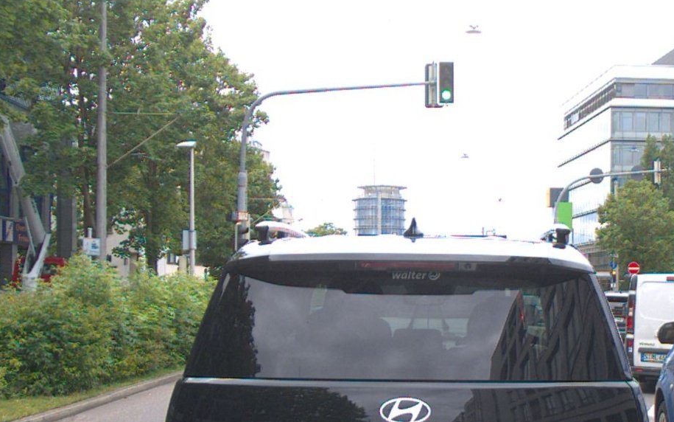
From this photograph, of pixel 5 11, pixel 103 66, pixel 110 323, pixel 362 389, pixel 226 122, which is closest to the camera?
pixel 362 389

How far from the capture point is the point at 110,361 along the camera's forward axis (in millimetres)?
18357

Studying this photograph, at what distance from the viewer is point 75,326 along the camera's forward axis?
17.0 metres

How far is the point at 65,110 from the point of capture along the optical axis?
45.4 meters

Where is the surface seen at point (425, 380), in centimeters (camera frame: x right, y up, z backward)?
(29, -54, -394)

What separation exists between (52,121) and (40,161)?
4207 millimetres

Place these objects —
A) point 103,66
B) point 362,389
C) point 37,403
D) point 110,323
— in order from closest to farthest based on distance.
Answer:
1. point 362,389
2. point 37,403
3. point 110,323
4. point 103,66

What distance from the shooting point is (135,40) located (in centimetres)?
4521

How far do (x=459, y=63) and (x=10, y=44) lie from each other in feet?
38.1

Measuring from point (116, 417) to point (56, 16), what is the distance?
1515cm

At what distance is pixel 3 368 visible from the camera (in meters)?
16.1

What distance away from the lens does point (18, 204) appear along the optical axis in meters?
46.6

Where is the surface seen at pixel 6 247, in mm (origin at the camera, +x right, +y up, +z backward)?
(-12330, -1362, -46255)

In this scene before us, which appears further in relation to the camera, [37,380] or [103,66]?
[103,66]

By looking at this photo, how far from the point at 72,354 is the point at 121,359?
96.7 inches

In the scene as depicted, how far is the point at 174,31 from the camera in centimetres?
4451

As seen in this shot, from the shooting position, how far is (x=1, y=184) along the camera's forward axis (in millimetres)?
45370

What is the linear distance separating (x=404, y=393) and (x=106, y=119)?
38.2 m

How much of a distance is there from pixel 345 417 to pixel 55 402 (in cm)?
1307

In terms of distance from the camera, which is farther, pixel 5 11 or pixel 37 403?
pixel 5 11

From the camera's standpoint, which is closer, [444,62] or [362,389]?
[362,389]

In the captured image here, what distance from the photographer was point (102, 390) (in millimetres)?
18224

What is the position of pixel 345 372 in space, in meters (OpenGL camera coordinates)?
(0.03, -0.49, -3.80)
